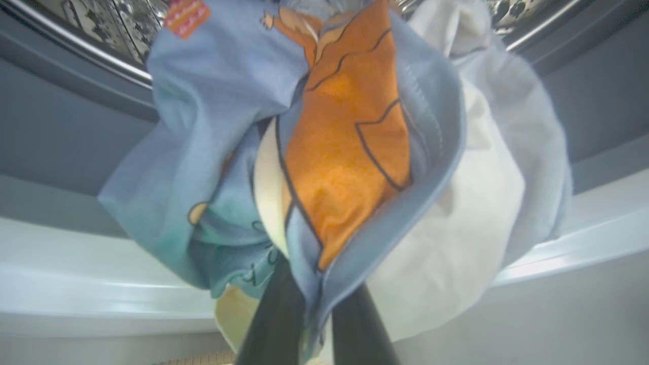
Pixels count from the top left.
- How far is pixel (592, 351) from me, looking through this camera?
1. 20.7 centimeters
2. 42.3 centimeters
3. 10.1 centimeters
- 2
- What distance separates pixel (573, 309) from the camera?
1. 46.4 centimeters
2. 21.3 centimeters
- 1
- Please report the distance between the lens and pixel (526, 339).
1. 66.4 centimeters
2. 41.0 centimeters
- 2
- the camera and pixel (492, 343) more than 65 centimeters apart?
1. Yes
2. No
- 2
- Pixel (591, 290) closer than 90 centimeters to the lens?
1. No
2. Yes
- 2
